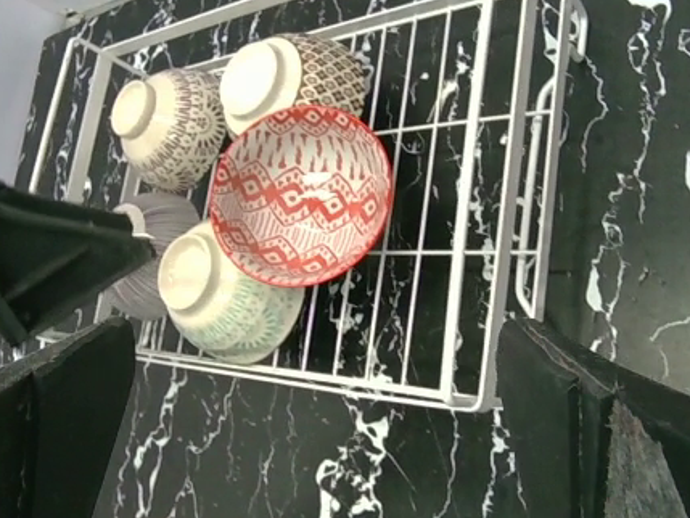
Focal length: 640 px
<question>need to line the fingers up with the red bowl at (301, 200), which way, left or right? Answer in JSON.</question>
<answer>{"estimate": "left"}</answer>
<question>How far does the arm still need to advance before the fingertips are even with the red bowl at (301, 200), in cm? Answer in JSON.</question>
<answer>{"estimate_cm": 23.1}</answer>
